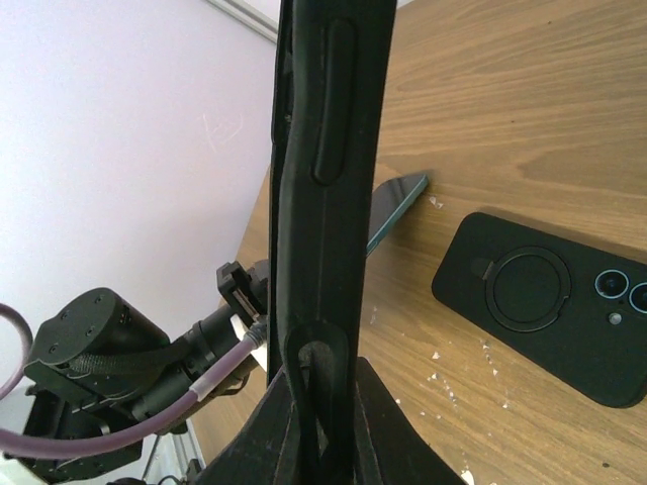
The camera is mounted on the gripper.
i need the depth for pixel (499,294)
26.4 centimeters or so.

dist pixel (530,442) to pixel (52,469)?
About 33.6 centimeters, straight-line.

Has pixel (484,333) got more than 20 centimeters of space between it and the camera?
yes

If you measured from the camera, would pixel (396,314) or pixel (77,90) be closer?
Pixel (396,314) is nearer.

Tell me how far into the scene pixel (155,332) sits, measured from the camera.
Somewhere near 27.7 centimeters.

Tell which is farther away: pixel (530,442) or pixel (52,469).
I'd go with pixel (52,469).

